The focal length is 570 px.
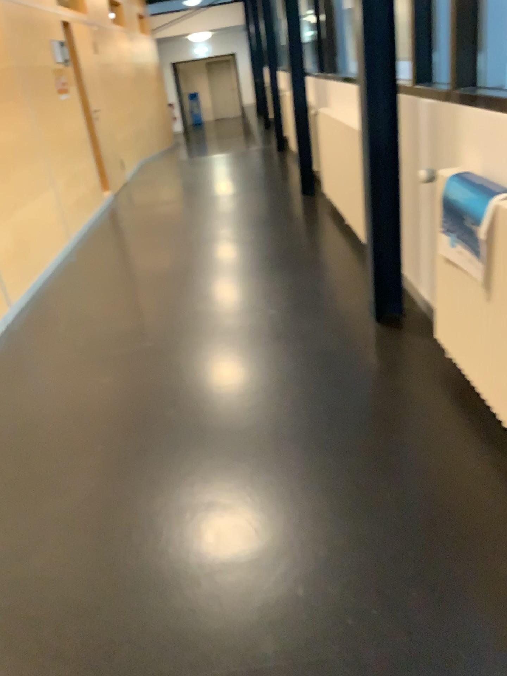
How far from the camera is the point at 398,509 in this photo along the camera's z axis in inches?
71.2

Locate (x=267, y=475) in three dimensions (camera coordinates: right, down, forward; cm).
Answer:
(5, 52, 205)

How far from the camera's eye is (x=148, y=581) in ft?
5.54

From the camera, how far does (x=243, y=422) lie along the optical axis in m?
2.37

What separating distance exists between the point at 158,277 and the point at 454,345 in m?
2.43

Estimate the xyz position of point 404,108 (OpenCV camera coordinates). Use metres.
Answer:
(0.70, -1.03, 2.63)

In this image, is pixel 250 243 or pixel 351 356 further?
pixel 250 243

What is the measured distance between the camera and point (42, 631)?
159cm

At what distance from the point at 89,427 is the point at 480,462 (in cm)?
159

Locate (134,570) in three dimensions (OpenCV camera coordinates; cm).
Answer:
(-36, 73, 173)

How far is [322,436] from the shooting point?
7.27 ft

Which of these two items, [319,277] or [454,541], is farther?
[319,277]

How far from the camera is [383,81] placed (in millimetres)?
2533

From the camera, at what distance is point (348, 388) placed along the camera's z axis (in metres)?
2.50

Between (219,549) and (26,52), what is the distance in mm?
4294

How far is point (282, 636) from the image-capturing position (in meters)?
1.47

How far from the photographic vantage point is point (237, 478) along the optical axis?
2.06 m

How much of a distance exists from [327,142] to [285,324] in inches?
88.6

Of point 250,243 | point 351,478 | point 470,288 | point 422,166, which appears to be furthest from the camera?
point 250,243

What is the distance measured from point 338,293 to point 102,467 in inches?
71.7

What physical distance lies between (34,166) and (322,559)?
152 inches

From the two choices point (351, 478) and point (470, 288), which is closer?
point (351, 478)

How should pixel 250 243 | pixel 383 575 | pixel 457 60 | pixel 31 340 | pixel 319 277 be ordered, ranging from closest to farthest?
pixel 383 575 < pixel 457 60 < pixel 31 340 < pixel 319 277 < pixel 250 243
